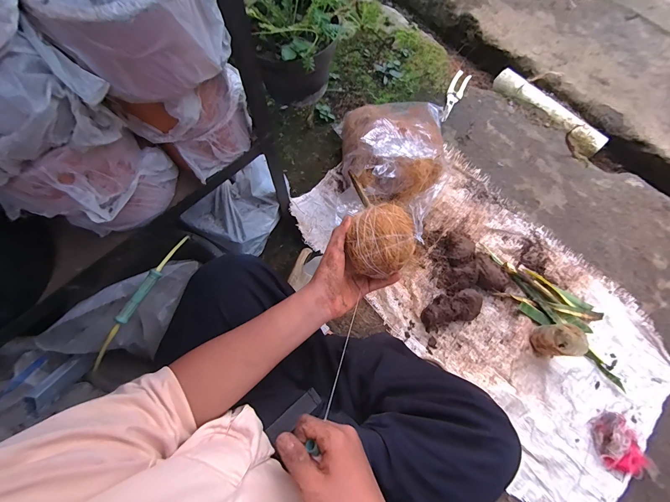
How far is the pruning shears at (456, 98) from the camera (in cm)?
93.9
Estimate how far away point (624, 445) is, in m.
0.64
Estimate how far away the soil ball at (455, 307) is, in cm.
72.5
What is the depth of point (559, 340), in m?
0.65
